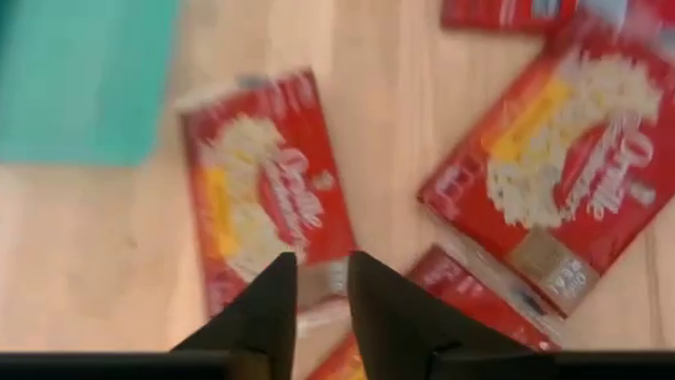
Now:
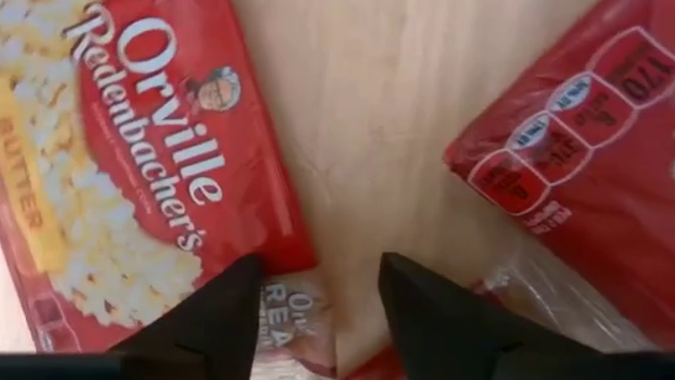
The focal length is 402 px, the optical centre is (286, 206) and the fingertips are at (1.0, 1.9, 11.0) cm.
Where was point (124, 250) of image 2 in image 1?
[268, 247]
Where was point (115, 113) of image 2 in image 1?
[274, 187]
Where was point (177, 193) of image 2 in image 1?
[299, 223]
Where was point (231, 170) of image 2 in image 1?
[326, 214]
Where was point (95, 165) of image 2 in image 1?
[262, 208]
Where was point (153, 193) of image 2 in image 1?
[287, 222]
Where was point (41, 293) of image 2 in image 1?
[217, 267]
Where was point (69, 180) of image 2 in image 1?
[244, 217]
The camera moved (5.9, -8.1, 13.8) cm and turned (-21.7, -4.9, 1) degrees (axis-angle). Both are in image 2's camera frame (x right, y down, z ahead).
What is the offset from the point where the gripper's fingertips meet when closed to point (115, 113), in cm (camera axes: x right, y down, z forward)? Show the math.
Same point in image 1: (274, 187)
Lens distortion: small
Corrected for the turn = (274, 187) rotated by (21.7, 4.9, -1) degrees = (308, 23)
Shift in x = 308 - 115 = 193 px
Pixels from centre = 308 - 286 = 22 px
Depth = (focal length * move right - pixels from centre * move ahead) / shift = (402 * 5.9 - 22 * 13.8) / 193 = (2371.8 - 303.6) / 193 = 2068.2 / 193 = 10.7 cm
Right of the camera = (x - centre x) * depth / focal length = (115 - 286) * 10.7 / 402 = -4.6 cm
Down from the camera = (y - centre y) * depth / focal length = (113 - 206) * 10.7 / 402 = -2.5 cm
From the fingertips = (right, down, depth) - fingertips = (-4.6, -2.5, 10.7) - (1.0, 1.9, 11.0) = (-5.6, -4.4, -0.3) cm
Between the fingers? no
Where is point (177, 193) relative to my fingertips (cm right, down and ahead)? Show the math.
Same point in image 1: (299, 223)
Lens distortion: small
Corrected for the turn = (299, 223) rotated by (21.7, 4.9, -1) degrees = (335, 64)
Shift in x = 335 - 177 = 158 px
Pixels from centre = 335 - 286 = 49 px
Depth = (focal length * move right - pixels from centre * move ahead) / shift = (402 * 5.9 - 49 * 13.8) / 158 = (2371.8 - 676.2) / 158 = 1695.6 / 158 = 10.7 cm
Right of the camera = (x - centre x) * depth / focal length = (177 - 286) * 10.7 / 402 = -2.9 cm
Down from the camera = (y - centre y) * depth / focal length = (193 - 206) * 10.7 / 402 = -0.3 cm
From the fingertips = (right, down, depth) - fingertips = (-2.9, -0.3, 10.7) - (1.0, 1.9, 11.0) = (-3.9, -2.2, -0.3) cm
Between the fingers? no
